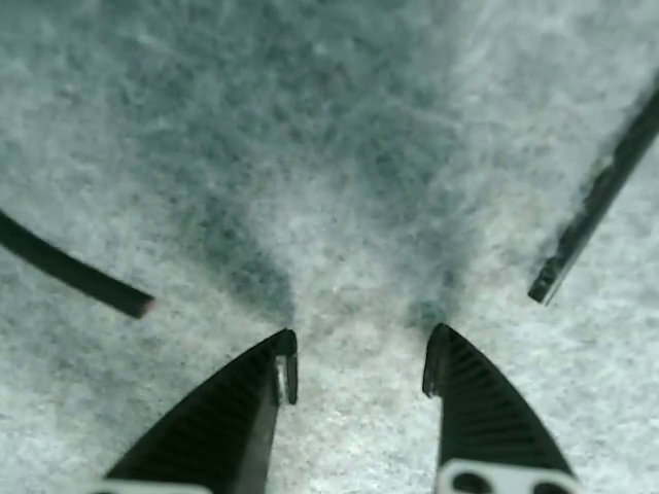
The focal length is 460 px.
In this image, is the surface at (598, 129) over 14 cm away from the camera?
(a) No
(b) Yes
(a)
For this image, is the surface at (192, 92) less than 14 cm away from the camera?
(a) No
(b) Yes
(b)
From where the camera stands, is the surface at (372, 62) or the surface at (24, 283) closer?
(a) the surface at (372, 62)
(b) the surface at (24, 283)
(a)
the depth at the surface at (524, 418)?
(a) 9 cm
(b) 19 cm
(a)
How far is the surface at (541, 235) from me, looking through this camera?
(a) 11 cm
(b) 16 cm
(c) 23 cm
(a)
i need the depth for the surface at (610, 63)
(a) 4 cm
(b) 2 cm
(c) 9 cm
(c)
